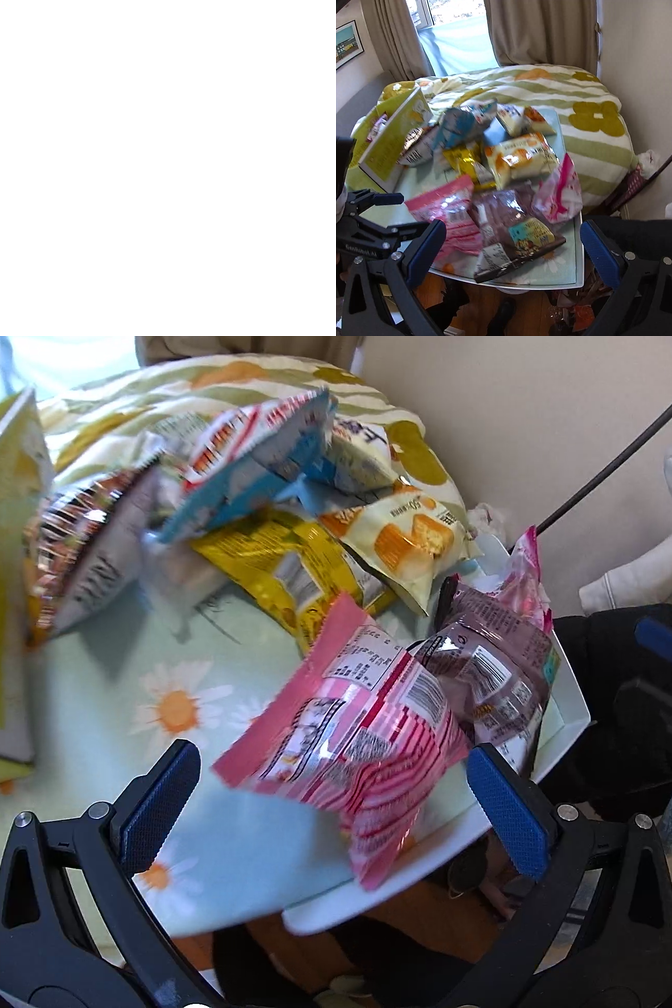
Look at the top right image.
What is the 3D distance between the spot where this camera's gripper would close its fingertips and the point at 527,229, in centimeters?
4.3

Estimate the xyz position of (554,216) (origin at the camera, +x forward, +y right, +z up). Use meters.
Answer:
(0.174, 0.059, -0.056)

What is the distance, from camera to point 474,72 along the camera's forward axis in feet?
3.60

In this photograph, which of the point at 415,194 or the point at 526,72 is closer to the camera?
the point at 415,194

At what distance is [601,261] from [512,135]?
239mm

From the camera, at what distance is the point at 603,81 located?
100.0 cm

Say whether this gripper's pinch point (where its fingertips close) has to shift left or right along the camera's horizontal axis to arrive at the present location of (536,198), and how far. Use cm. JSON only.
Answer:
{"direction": "right", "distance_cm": 3.2}

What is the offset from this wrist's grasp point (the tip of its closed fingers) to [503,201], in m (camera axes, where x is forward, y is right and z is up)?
(0.052, -0.008, 0.005)

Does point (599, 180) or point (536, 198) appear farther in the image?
point (599, 180)

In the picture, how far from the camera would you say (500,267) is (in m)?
0.16

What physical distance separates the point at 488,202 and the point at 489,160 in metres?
0.11

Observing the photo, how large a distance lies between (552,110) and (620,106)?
53.6 cm

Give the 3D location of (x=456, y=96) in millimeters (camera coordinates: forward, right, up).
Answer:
(951, -321, 477)

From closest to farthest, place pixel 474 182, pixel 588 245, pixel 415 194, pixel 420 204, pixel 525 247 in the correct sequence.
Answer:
pixel 588 245 → pixel 525 247 → pixel 420 204 → pixel 474 182 → pixel 415 194

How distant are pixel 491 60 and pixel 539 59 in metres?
0.49

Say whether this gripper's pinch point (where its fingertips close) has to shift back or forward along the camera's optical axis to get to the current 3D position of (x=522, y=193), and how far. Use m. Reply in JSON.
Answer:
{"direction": "forward", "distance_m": 0.064}

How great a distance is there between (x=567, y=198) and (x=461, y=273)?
0.609 ft

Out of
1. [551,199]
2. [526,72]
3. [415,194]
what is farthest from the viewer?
[526,72]

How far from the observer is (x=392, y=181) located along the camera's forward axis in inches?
12.35

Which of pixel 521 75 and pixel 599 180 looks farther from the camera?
pixel 521 75

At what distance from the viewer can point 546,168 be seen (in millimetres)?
246

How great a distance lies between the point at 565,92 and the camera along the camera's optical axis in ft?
2.51

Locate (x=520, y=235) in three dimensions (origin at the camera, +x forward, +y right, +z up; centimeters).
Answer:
(15.8, 1.7, -7.2)

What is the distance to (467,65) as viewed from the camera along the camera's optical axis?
138.7 cm

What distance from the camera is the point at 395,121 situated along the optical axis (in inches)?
12.01

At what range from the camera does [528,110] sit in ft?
0.97

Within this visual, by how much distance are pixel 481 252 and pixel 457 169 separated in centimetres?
16.1
